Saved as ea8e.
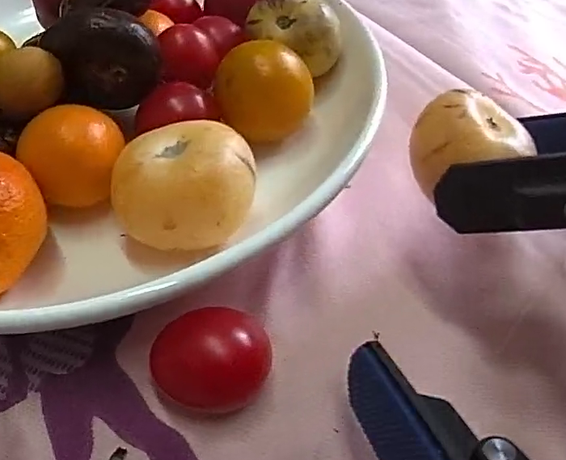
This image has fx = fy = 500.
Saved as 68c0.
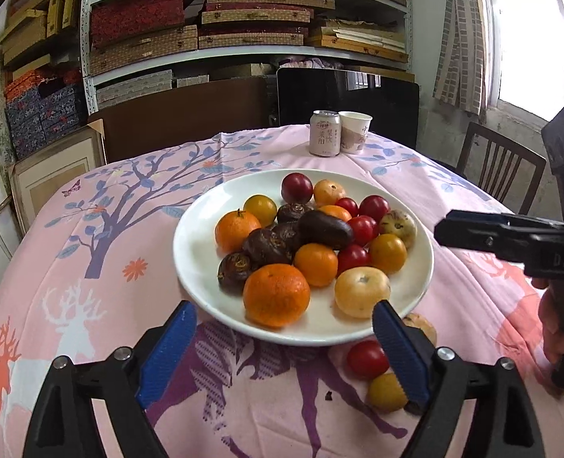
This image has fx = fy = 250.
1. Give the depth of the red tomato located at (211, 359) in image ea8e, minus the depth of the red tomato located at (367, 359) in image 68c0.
-2.0 cm
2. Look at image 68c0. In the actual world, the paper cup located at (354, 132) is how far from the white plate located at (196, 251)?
approximately 40.5 cm
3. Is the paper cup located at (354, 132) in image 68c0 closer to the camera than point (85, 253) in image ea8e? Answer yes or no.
no
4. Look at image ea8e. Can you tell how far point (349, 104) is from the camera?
approximately 18.2 cm
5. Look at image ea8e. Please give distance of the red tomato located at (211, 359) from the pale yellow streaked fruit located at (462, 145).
approximately 8.6 cm
